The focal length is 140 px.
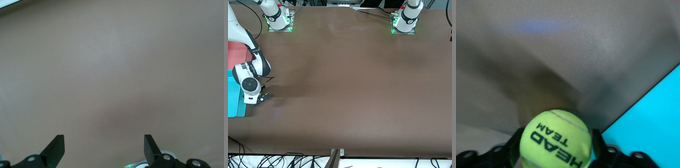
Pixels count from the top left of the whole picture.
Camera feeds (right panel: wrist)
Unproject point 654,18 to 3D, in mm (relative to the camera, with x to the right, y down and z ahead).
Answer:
(81, -63, 127)

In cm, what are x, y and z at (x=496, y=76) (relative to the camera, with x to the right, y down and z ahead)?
(-6.3, -0.7, 11.6)

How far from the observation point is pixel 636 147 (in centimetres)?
22.2

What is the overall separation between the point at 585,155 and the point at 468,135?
0.119m

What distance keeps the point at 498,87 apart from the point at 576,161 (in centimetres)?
9.4

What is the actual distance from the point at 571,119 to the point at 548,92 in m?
0.035

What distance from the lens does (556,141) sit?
11.4 centimetres

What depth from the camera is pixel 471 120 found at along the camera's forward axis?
0.129 meters

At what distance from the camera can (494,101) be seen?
126 mm

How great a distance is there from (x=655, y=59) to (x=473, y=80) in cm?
18.4

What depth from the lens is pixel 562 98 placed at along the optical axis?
0.145 meters

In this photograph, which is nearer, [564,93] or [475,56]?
[475,56]

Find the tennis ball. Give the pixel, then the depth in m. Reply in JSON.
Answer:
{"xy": [555, 141], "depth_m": 0.114}

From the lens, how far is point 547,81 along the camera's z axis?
0.131m

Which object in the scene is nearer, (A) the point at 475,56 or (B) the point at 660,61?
(A) the point at 475,56

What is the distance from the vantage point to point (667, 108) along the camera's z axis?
0.192 meters

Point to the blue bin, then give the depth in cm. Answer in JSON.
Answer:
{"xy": [652, 122], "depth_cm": 20.0}

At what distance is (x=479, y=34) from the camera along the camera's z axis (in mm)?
98

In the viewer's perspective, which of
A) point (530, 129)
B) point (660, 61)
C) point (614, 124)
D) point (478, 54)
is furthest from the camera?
point (614, 124)
